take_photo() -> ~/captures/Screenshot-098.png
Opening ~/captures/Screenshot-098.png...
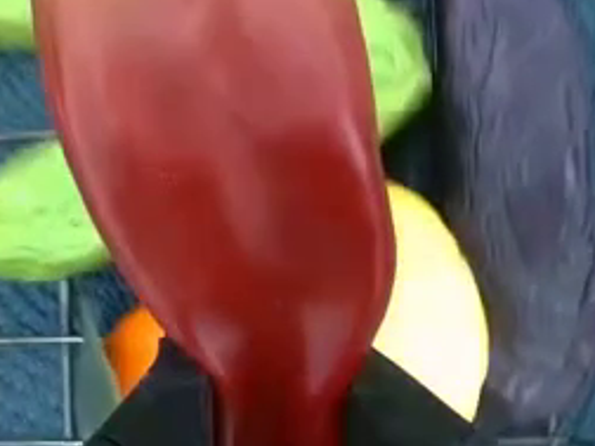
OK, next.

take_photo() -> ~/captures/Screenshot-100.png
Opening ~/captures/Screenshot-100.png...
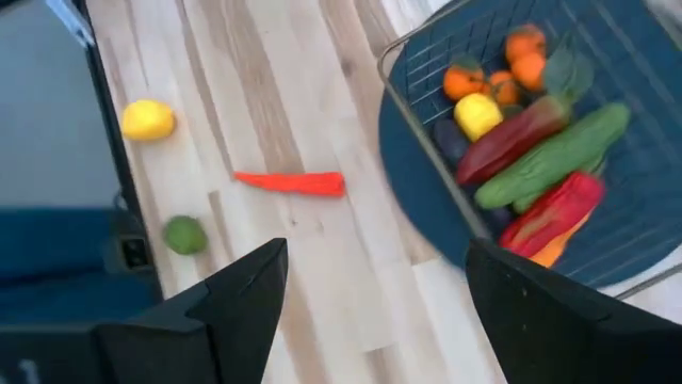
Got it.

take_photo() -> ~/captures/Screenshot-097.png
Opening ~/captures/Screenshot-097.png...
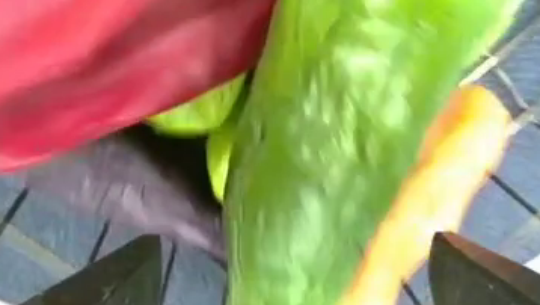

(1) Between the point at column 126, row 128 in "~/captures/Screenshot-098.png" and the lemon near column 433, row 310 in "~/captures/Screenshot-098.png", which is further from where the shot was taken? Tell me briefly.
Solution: It's the lemon near column 433, row 310 in "~/captures/Screenshot-098.png".
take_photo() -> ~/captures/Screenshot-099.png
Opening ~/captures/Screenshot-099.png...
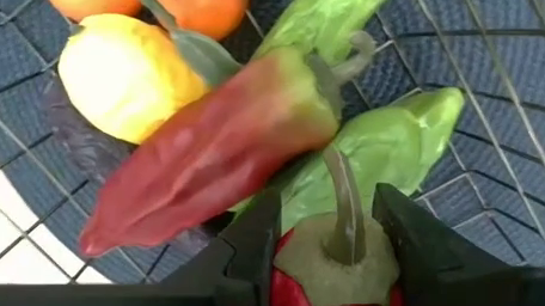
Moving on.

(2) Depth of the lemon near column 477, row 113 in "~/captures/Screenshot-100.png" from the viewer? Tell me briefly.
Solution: About 36.9 centimetres.
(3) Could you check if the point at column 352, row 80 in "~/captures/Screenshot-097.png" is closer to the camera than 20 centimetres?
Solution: yes
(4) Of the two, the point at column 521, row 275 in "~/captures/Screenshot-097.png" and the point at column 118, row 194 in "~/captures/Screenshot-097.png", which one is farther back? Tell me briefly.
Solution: It would be the point at column 118, row 194 in "~/captures/Screenshot-097.png".
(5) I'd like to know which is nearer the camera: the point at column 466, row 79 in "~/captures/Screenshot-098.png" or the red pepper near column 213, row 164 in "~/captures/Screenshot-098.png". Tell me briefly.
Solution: The red pepper near column 213, row 164 in "~/captures/Screenshot-098.png", it seems.
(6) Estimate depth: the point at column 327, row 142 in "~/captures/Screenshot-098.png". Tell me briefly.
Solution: About 8.6 centimetres from the camera.
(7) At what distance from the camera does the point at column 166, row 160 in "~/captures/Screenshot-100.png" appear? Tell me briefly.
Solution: Depth: 47.3 centimetres.
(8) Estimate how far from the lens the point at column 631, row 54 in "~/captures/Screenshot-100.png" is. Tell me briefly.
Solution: It's roughly 39.5 centimetres from the lens.
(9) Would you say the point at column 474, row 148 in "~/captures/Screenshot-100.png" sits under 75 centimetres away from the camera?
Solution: yes
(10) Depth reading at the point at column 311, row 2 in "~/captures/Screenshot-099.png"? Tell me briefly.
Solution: 14.8 centimetres or so.
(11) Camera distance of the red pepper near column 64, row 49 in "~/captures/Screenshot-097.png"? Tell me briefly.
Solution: Roughly 9.2 centimetres from the viewpoint.
